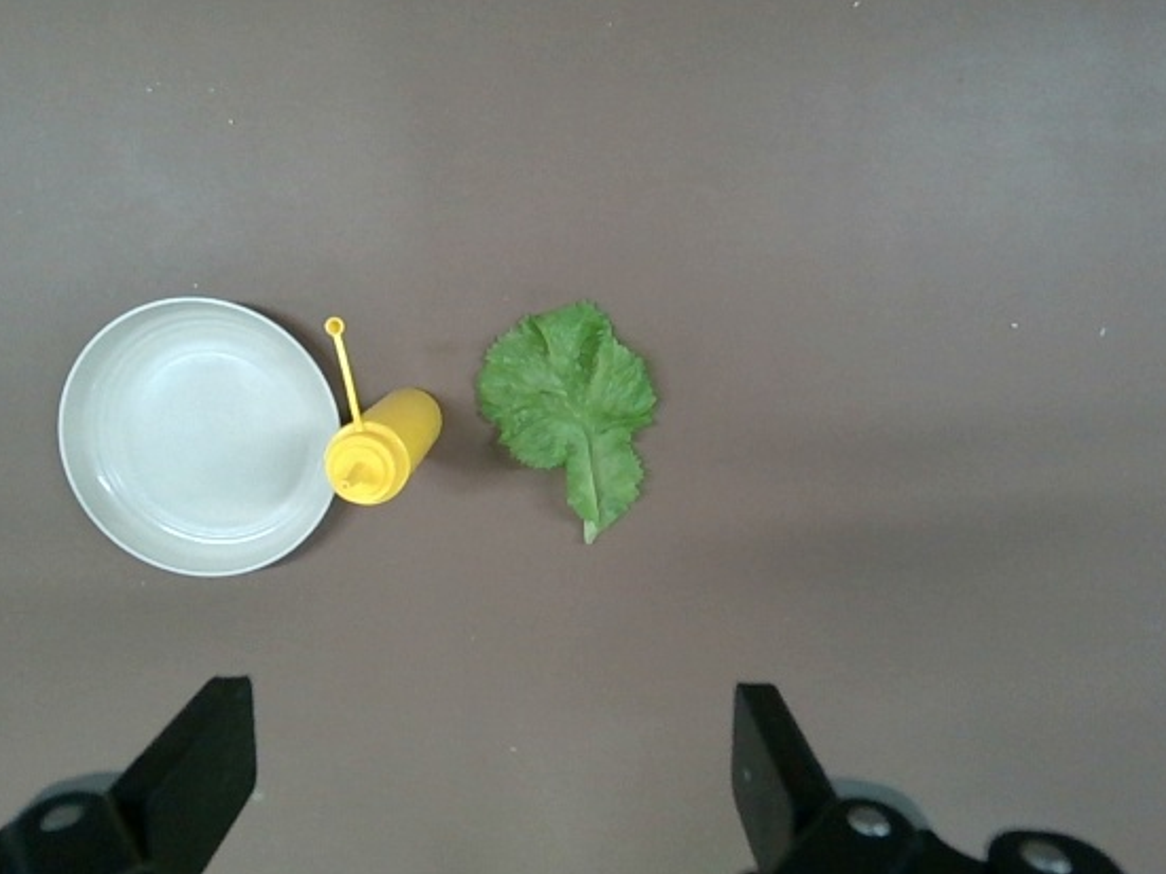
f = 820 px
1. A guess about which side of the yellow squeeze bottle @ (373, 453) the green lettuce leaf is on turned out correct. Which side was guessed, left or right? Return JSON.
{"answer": "right"}
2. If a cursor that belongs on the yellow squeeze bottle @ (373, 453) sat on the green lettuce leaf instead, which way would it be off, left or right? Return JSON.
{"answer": "right"}
